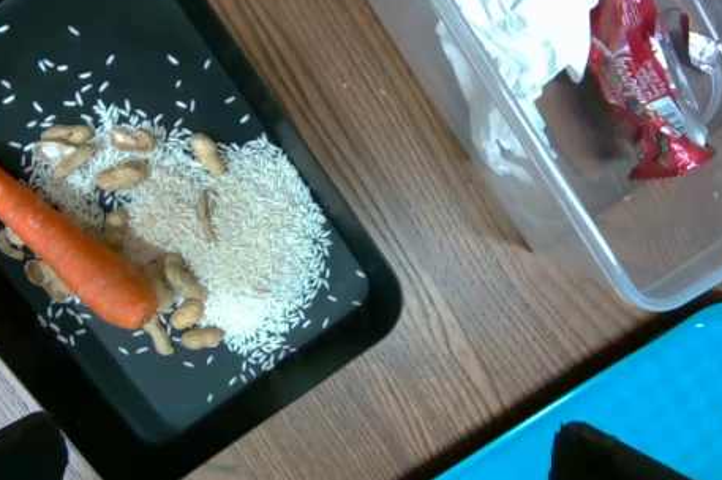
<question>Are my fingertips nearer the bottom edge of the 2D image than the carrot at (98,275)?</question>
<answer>Yes.</answer>
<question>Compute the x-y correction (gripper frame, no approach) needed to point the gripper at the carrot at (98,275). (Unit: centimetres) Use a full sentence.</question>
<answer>The sideways and vertical offset from the gripper's axis to the carrot at (98,275) is 10.8 centimetres to the left and 5.0 centimetres down.</answer>
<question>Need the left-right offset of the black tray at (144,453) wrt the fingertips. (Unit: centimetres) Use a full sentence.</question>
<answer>Measured sideways from the fingers, the position of the black tray at (144,453) is 9.8 centimetres to the left.</answer>
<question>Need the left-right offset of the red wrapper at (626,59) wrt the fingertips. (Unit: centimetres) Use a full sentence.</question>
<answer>Measured sideways from the fingers, the position of the red wrapper at (626,59) is 15.8 centimetres to the right.</answer>
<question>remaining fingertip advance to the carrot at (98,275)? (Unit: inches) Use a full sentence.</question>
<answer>The fingertips would draw level with the carrot at (98,275) after a forward move of 6.3 inches.</answer>
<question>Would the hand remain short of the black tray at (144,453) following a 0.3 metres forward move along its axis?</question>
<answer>No.</answer>
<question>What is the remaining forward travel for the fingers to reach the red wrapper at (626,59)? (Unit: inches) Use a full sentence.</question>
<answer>The along-axis distance from the fingertips to the red wrapper at (626,59) works out to 7.9 inches.</answer>
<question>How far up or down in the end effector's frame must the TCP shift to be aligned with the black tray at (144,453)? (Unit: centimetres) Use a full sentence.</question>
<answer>For the arm to point straight at the black tray at (144,453), its up/down shift in gripper coordinates is 16.4 centimetres down.</answer>
